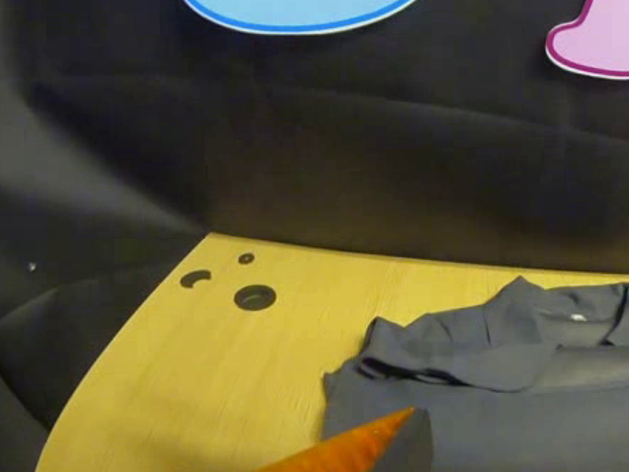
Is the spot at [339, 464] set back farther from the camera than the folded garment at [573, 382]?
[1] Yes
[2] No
2
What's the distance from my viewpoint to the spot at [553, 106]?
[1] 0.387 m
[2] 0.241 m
1
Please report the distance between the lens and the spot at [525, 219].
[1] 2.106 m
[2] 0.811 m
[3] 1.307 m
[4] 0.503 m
4
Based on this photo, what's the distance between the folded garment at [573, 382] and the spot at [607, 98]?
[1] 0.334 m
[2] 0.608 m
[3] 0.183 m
1
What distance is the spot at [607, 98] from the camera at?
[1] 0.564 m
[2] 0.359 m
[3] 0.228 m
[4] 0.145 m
2
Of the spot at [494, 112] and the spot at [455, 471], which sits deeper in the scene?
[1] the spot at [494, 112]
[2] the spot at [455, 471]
1
